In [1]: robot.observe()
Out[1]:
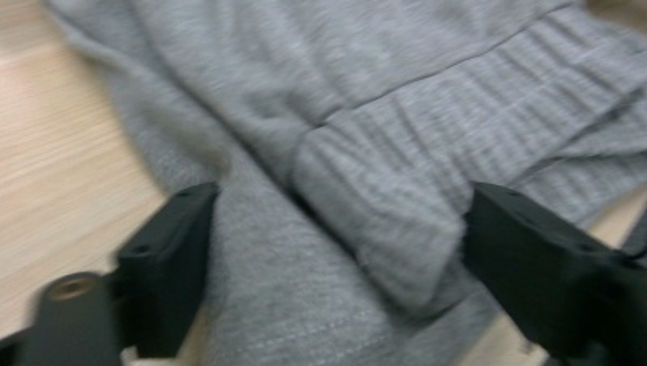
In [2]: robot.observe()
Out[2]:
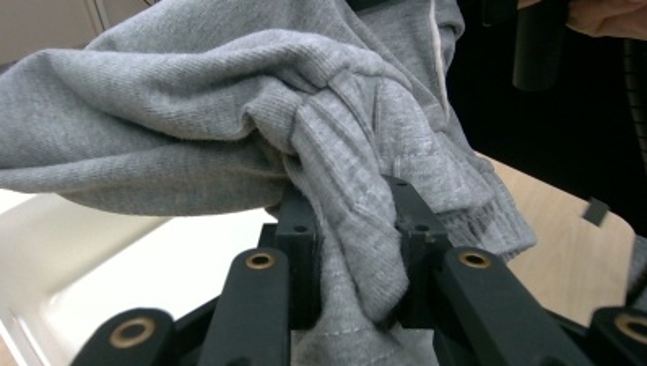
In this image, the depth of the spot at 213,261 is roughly 34.4 cm.
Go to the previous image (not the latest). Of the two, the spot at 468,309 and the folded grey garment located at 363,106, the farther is the folded grey garment located at 363,106.
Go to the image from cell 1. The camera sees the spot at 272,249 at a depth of 8.7 cm.
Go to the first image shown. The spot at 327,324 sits 7.9 cm from the camera.
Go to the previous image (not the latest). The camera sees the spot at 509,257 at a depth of 7.9 cm.
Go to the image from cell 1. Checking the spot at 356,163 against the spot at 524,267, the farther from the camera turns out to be the spot at 356,163.
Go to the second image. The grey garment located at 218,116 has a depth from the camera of 9.0 cm.
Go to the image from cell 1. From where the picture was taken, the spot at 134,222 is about 10.7 cm away.
